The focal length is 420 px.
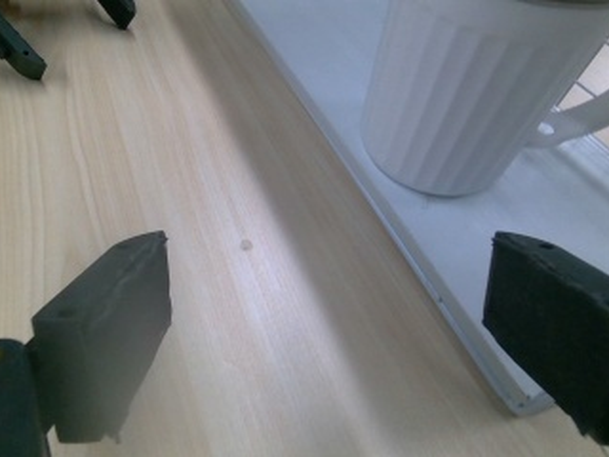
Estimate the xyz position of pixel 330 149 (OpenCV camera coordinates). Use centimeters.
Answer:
(1.5, -4.7, 24.9)

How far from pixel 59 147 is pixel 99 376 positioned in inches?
8.07

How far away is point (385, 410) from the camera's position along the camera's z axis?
16.2 cm

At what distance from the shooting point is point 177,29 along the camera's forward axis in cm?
31.3

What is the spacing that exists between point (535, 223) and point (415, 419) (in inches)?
4.50

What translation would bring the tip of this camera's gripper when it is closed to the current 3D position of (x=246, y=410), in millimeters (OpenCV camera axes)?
(-27, 63, 44)

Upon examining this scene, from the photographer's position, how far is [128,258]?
83mm

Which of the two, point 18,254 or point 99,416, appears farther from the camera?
point 18,254

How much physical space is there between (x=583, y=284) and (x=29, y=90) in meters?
0.303

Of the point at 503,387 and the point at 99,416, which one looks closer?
the point at 99,416

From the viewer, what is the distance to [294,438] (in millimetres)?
152

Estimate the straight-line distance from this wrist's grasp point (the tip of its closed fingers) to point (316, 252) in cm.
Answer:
9.0

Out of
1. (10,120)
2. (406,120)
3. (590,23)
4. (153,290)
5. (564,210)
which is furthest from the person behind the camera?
(10,120)

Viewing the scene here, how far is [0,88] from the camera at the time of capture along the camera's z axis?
0.830ft

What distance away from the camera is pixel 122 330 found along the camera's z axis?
7.4 centimetres

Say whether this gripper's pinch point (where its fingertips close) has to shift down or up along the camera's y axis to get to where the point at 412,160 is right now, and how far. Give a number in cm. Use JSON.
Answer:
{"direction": "up", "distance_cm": 3.8}

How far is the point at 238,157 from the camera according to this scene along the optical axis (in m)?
0.236

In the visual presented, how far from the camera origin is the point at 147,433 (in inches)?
5.84

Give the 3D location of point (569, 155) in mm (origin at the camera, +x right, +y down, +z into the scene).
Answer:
(152, -42, 241)

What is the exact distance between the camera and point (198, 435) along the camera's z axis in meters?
0.150

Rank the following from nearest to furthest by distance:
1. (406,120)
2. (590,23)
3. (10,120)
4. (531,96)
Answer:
(590,23) < (531,96) < (406,120) < (10,120)

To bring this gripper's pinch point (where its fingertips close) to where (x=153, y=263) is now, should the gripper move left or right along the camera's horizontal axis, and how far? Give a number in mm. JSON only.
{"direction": "left", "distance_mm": 38}

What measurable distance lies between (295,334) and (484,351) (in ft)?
0.252

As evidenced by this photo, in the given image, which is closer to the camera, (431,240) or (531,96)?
(531,96)

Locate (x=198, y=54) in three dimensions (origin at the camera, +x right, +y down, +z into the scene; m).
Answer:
(-0.076, -0.126, 0.296)

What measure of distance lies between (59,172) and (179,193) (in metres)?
0.067
